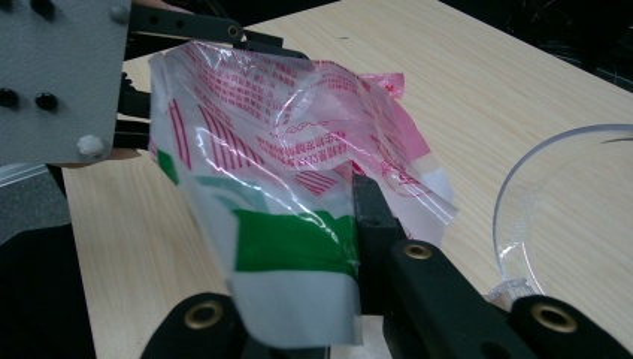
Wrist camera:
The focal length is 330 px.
Operator: Identify whichever of pixel (323,281) and pixel (42,169) lies farther from the camera.
Robot: pixel (42,169)
Operator: What's the camera's distance to pixel (471,83), in inches?
Robot: 15.9
Operator: Work out how far pixel (385,241) is from the camera's viewpoint. In inches, please.
Robot: 3.0
Operator: What depth would a depth sensor at the camera report for pixel (563,45), in inches?
Robot: 60.6
